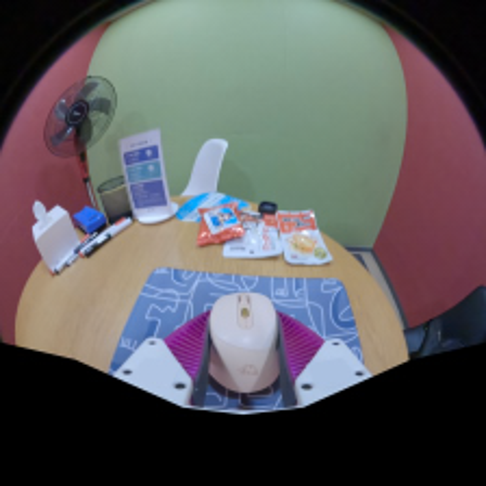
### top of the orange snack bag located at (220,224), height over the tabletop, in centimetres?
Approx. 3.1cm

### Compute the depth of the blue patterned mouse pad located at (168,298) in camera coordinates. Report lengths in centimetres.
Approx. 24.2cm

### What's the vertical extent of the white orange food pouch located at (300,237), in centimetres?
Approx. 1.6cm

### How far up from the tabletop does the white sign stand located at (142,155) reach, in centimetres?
Approx. 18.8cm

